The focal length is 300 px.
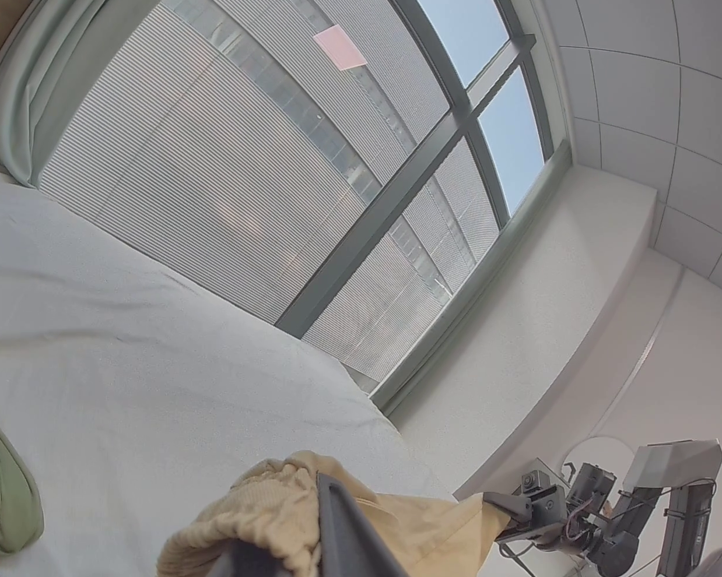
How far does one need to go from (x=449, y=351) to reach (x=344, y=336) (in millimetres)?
885

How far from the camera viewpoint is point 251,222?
4.068 feet

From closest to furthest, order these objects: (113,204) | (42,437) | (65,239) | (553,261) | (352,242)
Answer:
(42,437)
(65,239)
(113,204)
(352,242)
(553,261)

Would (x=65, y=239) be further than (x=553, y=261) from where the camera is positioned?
No

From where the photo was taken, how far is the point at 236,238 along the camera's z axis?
1.224m

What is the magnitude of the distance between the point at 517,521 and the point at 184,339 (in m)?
0.707

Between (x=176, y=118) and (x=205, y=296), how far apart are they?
663mm

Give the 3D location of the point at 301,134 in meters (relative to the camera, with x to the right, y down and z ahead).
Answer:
(-0.232, -0.661, 1.209)

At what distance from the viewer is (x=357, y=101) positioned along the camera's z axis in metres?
1.308

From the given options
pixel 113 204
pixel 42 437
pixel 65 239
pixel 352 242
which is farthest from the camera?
pixel 352 242

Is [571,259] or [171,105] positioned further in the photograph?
[571,259]

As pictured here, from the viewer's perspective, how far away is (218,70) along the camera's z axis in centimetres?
88.7

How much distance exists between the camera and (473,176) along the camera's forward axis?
6.386ft

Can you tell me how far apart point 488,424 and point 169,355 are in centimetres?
200.0

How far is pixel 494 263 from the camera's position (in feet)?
7.219

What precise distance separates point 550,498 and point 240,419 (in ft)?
1.704

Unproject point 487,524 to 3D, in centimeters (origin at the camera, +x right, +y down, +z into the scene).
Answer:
(15.5, 25.4, 27.3)

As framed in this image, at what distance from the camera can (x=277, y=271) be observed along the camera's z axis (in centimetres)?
143.5

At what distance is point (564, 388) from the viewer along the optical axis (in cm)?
221.4

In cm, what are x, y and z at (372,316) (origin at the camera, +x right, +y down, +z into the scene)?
(7.0, 16.9, 185.1)

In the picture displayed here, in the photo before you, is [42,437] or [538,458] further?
[538,458]

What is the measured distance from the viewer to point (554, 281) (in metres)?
2.080

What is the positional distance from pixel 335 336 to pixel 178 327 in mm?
1140
